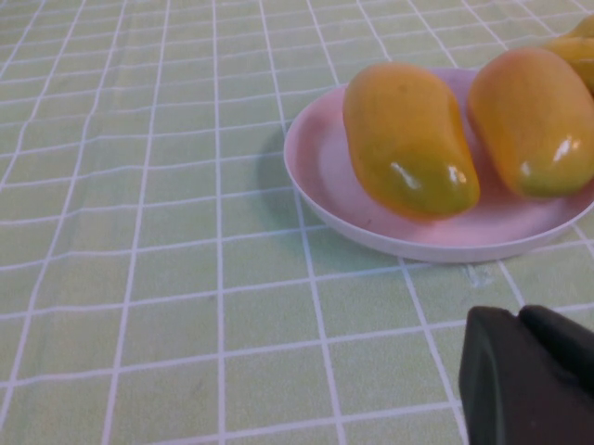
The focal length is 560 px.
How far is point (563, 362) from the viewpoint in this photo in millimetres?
87

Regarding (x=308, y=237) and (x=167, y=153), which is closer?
(x=308, y=237)

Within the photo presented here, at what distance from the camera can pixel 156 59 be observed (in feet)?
1.68

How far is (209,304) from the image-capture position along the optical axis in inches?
11.35

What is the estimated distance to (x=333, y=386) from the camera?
0.811 feet

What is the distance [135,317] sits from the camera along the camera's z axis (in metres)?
0.29

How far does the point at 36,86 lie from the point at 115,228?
0.23m

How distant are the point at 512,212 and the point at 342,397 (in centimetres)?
14.9

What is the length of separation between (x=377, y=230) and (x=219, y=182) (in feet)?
0.37

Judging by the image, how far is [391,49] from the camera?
1.614 ft

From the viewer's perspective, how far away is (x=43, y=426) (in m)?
0.24

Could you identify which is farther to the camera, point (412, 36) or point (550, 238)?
point (412, 36)

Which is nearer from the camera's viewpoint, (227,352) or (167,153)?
(227,352)

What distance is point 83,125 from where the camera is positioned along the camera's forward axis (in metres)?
0.43

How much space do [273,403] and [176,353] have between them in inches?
2.17

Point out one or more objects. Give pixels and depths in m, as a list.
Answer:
- pink plate (320, 177): 0.353 m

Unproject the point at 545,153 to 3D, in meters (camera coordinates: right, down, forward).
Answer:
(0.127, -0.039, 0.284)

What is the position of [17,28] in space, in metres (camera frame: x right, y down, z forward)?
(-0.292, -0.214, 0.597)
